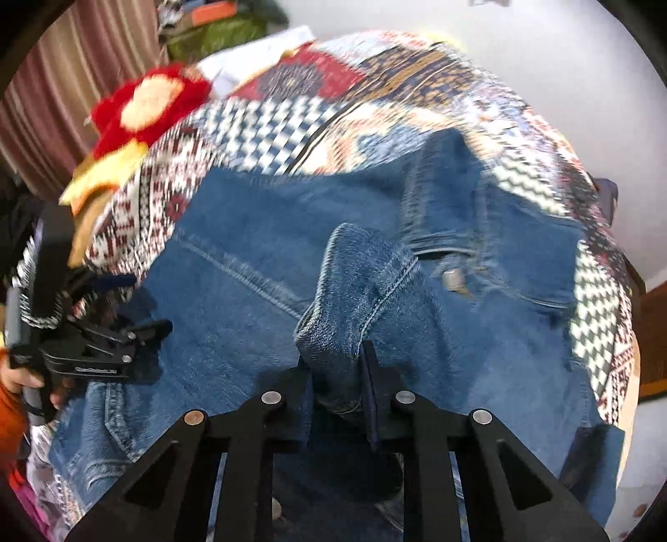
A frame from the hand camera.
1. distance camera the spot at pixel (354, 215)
19.3 cm
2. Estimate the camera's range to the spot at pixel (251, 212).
21.6 cm
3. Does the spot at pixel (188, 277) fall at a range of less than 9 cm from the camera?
no
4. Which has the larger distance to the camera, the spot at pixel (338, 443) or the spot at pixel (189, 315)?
the spot at pixel (189, 315)
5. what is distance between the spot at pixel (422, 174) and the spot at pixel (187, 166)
26.8 cm
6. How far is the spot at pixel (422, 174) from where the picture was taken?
16.9 cm
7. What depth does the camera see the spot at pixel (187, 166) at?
25.5 cm
